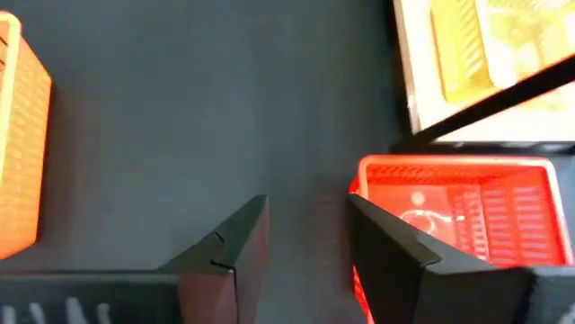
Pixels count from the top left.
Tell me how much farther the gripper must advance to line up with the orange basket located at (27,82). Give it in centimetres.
9.8 centimetres
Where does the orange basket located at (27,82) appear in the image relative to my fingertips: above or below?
above
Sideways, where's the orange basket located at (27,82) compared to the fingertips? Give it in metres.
left: 0.177 metres
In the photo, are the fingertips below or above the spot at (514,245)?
above
